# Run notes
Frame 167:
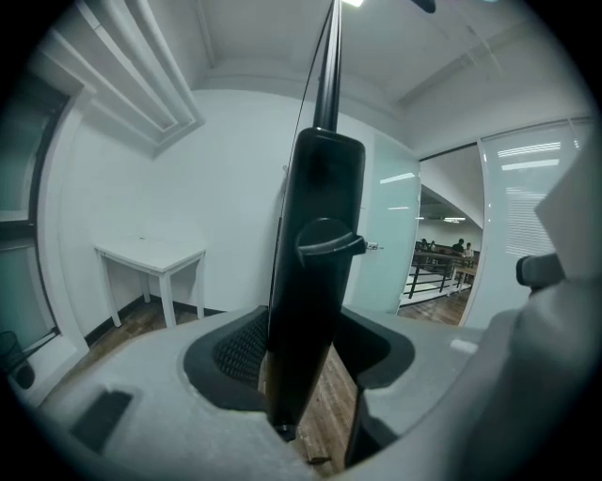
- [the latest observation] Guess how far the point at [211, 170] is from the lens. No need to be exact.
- It's about 1.2 m away.
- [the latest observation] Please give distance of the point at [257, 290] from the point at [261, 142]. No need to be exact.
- Close to 1.5 m.
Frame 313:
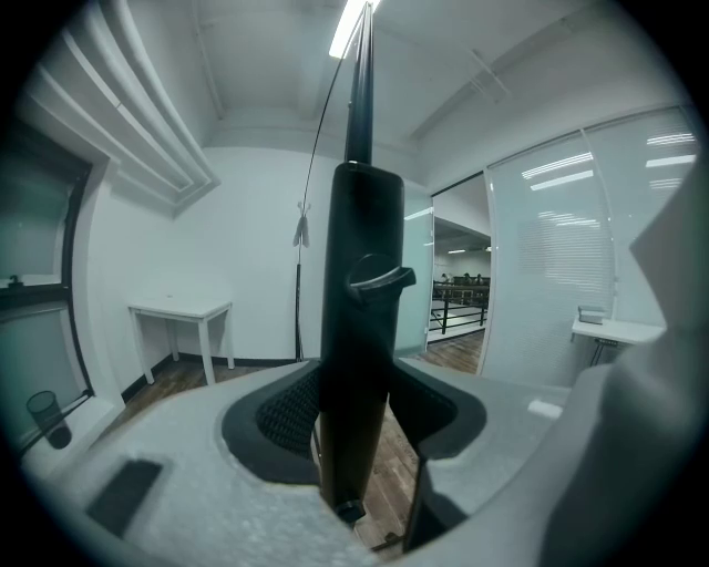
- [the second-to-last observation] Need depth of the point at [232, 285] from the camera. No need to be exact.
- About 1.3 m from the camera.
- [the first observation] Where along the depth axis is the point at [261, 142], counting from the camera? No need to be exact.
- 1.2 m.
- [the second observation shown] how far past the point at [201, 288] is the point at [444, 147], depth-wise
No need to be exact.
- It's 0.5 m deeper.
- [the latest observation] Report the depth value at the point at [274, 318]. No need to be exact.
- 1.7 m.
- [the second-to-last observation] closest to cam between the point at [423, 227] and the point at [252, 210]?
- The point at [252, 210] sits closer.
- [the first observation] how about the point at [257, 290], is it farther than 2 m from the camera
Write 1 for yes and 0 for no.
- 0
